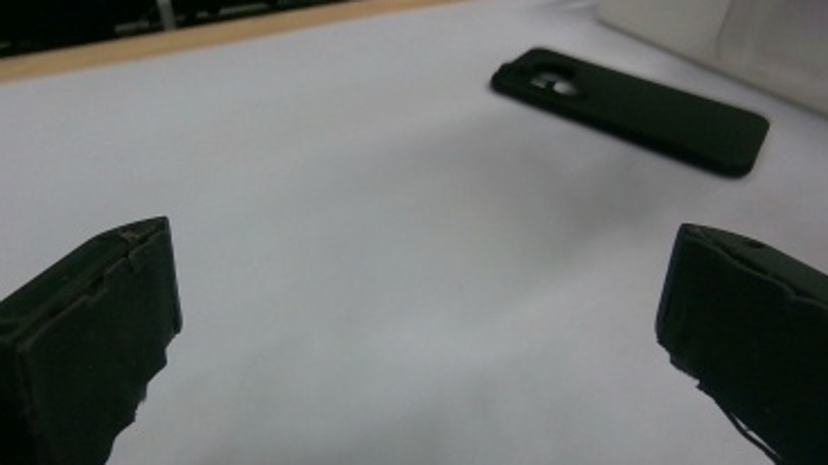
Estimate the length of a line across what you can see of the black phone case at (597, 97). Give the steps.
Actual size ≈ 16.0 cm
Edges: (504, 66), (758, 151)
Size in the image = √((758 − 504)² + (151 − 66)²) = 268 px
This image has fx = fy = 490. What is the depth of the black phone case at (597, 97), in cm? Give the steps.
Distance = focal length × actual size / size in the image = 490 × 16.0 / 268 = 29.3 cm
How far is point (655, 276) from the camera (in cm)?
21.7
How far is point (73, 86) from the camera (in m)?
0.335
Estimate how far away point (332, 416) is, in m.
0.167
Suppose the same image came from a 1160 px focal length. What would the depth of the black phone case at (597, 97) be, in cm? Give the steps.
Distance = focal length × actual size / size in the image = 1160 × 16.0 / 268 = 69.3 cm
